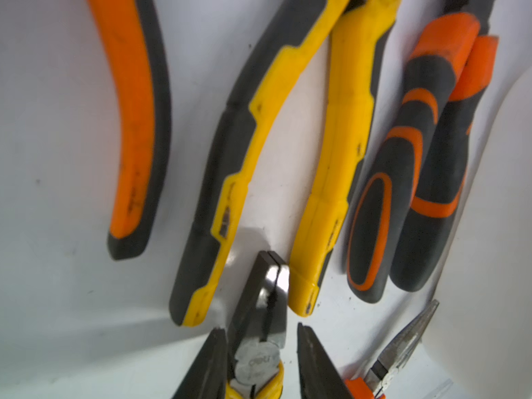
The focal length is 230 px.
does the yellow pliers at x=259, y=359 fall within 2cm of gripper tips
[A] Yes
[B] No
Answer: A
